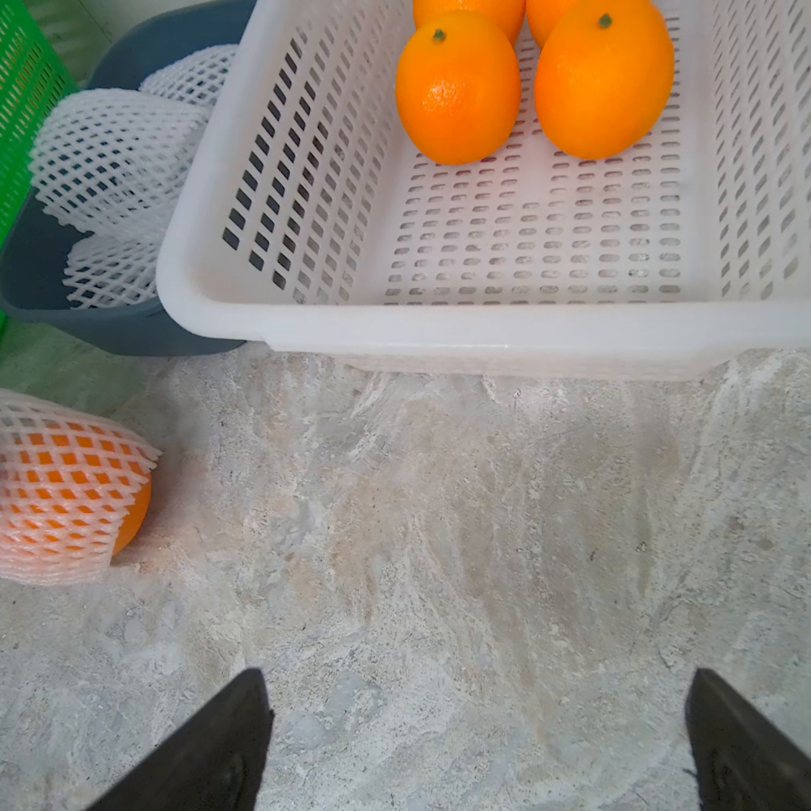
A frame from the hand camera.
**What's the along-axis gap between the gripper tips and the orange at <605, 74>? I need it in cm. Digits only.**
22.7

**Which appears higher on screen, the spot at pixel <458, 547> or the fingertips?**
The spot at pixel <458, 547>.

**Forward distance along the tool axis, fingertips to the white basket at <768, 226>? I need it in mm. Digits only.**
147

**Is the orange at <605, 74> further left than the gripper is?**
No.

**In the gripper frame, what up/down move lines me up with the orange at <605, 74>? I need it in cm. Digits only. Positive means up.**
13.6

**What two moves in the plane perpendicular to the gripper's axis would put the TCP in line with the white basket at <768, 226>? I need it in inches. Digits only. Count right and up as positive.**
[4.9, 2.9]

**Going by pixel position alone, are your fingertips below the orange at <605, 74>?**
Yes.

